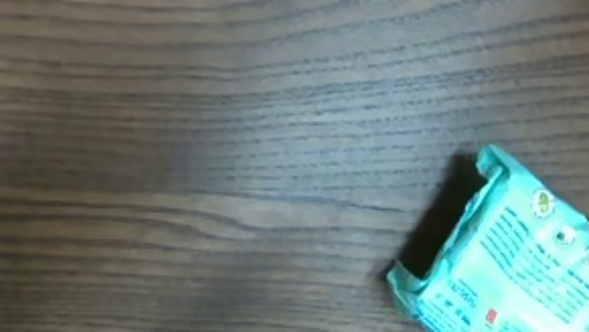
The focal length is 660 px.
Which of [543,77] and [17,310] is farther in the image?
[543,77]

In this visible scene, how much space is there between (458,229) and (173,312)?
0.116 metres

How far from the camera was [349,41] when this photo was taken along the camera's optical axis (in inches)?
10.70

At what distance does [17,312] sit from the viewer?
0.257 m

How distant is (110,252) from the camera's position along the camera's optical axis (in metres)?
0.261

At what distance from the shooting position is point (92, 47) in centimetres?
26.1

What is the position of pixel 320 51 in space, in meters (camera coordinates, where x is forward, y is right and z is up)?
(0.271, 0.010, 0.047)

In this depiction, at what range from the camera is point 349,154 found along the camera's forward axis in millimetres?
271

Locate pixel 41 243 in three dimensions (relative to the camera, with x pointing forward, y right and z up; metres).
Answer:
(0.258, -0.102, -0.031)

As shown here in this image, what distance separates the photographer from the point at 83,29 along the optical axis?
261mm

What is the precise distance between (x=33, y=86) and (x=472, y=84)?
179 mm

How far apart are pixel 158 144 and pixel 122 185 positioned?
0.022 metres

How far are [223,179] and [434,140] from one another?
8.8 centimetres

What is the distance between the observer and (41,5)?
0.849 feet

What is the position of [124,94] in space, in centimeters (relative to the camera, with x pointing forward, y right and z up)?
(26.2, -6.9, 2.9)

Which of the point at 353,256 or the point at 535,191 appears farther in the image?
the point at 353,256

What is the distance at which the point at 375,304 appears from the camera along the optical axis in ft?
0.892

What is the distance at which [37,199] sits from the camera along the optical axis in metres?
0.258

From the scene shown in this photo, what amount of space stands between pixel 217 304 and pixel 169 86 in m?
0.091

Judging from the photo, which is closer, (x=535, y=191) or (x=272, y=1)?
(x=535, y=191)
